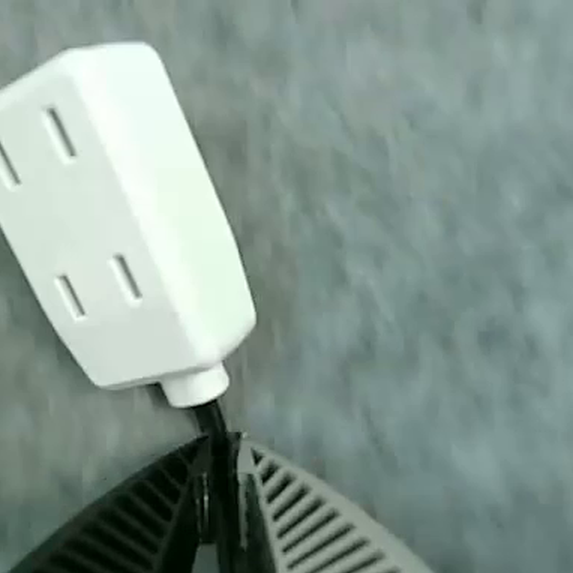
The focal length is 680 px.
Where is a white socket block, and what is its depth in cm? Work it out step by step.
Pixel: (108, 209)
Endpoints: (42, 65), (203, 402)
Span in pixels = √((203 − 42)² + (402 − 65)²) = 373 px
True span ≈ 6.3 cm
Distance from the camera = focal length × true span ÷ span in pixels = 680 × 6.3 ÷ 373 = 11.5 cm
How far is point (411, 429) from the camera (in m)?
0.125
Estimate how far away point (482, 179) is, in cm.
11.8
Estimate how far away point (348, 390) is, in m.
0.127
